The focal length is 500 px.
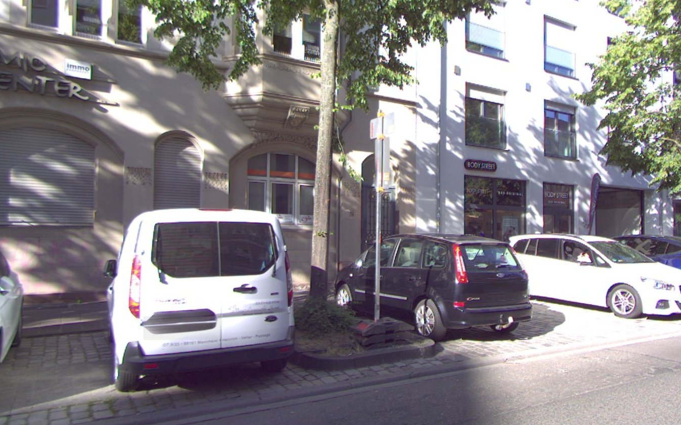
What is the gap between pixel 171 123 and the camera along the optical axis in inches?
455

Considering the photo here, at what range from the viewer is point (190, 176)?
39.3 feet

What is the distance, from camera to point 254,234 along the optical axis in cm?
546

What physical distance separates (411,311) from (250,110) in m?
6.76

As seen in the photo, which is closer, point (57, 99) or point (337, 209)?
point (57, 99)

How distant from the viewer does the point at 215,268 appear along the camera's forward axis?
488 cm

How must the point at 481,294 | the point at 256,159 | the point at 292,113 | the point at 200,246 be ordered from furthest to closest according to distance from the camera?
the point at 256,159 > the point at 292,113 > the point at 481,294 > the point at 200,246

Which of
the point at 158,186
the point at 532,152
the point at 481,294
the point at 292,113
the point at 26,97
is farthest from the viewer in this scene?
the point at 532,152

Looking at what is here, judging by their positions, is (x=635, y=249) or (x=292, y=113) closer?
(x=635, y=249)

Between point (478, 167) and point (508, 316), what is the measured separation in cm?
989

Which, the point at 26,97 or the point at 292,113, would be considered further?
the point at 292,113

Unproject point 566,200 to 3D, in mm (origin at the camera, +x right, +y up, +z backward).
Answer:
(8797, 422, -18952)

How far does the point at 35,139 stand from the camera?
34.9 feet

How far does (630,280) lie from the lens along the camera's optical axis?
9352 millimetres

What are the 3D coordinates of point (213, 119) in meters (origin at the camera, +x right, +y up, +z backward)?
(-3.02, 2.13, -12.00)

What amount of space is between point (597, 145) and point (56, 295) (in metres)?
18.8

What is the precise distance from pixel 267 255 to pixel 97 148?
7509mm

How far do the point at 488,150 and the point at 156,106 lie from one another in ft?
34.0

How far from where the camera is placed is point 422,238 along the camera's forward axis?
15343 mm

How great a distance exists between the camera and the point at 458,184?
51.5 ft

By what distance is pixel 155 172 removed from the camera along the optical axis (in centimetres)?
1153

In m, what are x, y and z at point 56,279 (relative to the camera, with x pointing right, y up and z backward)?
(-5.91, -1.35, -10.54)

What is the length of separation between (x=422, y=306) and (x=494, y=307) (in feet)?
3.51
